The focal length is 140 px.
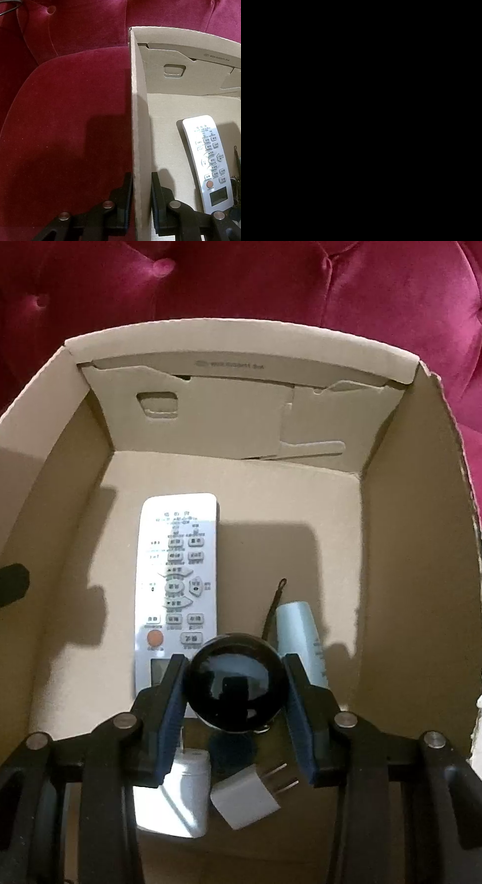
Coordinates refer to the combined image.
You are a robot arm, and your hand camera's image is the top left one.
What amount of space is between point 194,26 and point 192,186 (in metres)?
0.326

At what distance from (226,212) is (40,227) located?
0.890ft

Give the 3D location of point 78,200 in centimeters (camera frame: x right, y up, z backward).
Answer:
(-5.8, -10.2, -16.2)

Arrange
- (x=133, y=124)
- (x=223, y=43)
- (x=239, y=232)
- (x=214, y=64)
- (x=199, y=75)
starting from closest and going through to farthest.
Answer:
(x=239, y=232) < (x=133, y=124) < (x=223, y=43) < (x=214, y=64) < (x=199, y=75)

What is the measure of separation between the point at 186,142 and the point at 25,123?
0.926 feet

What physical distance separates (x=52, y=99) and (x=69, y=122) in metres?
0.074

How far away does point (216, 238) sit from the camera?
0.038 meters

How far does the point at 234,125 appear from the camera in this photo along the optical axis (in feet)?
0.597

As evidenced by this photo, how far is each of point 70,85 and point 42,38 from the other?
0.191 metres

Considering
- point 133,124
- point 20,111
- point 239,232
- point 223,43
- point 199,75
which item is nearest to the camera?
point 239,232

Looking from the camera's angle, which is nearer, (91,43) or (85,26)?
(85,26)

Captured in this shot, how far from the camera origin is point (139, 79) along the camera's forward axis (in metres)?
0.109

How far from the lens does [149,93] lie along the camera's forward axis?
22.3 centimetres

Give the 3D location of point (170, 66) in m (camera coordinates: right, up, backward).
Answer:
(0.063, 0.072, -0.172)

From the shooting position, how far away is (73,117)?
22.6 centimetres

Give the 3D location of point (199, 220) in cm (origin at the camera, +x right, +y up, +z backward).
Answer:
(4.2, -5.3, -5.4)

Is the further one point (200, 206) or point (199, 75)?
point (199, 75)

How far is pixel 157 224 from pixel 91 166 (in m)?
0.137

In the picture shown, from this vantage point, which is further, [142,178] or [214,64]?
[214,64]

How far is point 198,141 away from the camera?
6.14 inches

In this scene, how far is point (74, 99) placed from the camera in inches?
9.61

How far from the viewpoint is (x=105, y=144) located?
19.6cm

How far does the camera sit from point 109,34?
296 millimetres
